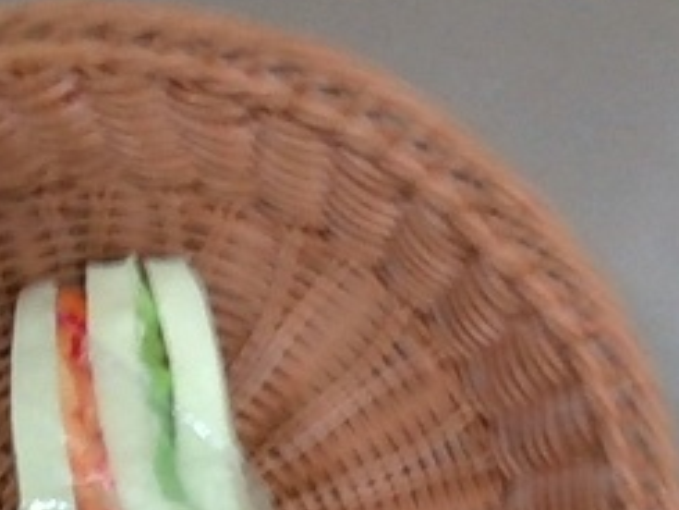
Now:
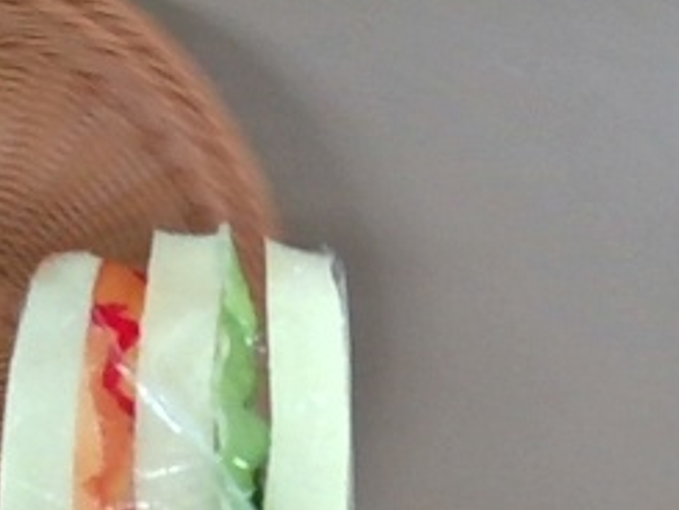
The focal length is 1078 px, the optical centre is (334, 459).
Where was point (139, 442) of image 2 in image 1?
moved
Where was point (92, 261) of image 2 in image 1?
moved
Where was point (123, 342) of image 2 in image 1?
moved
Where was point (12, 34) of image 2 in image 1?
[345, 222]
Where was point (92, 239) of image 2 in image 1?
out of view
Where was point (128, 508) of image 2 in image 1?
moved
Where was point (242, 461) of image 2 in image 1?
moved
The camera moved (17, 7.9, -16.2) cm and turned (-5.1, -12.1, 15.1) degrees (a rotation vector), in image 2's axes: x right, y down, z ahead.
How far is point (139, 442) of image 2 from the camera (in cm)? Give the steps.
Same point in image 1: it moved, so can't triangulate
Estimated depth ~ 15.6 cm
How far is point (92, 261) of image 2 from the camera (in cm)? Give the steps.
Same point in image 1: it moved, so can't triangulate
Estimated depth ~ 17.7 cm
